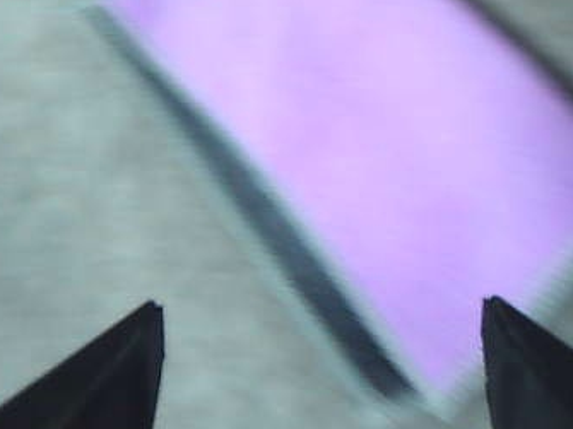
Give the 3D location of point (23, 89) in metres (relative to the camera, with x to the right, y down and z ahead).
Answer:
(-0.133, -0.063, 0.394)

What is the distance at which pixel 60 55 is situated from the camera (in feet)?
1.257

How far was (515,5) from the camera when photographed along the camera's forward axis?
265mm

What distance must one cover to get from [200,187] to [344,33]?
91mm

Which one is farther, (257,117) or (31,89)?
(31,89)

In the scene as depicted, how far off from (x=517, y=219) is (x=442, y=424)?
74mm

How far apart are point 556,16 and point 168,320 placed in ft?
0.638

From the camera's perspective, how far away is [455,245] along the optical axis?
26.2cm

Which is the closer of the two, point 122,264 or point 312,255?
point 312,255

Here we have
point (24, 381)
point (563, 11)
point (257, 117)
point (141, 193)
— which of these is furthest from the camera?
point (24, 381)

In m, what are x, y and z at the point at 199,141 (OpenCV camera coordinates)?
(-0.037, -0.032, 0.331)

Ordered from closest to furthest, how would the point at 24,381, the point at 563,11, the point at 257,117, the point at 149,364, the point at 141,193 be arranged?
the point at 149,364 → the point at 563,11 → the point at 257,117 → the point at 141,193 → the point at 24,381

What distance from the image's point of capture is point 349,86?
11.39 inches

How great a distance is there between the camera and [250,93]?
316mm

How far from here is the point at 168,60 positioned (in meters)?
0.340

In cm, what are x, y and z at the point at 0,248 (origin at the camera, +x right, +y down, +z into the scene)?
(-13.9, 1.6, 38.8)

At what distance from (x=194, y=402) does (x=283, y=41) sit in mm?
149

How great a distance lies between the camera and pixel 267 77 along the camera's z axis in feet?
1.021

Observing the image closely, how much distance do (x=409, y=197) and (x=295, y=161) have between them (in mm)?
52

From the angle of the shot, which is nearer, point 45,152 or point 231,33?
point 231,33

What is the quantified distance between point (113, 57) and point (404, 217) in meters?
0.164

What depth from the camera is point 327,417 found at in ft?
0.945

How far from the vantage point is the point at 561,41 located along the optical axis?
0.255 metres
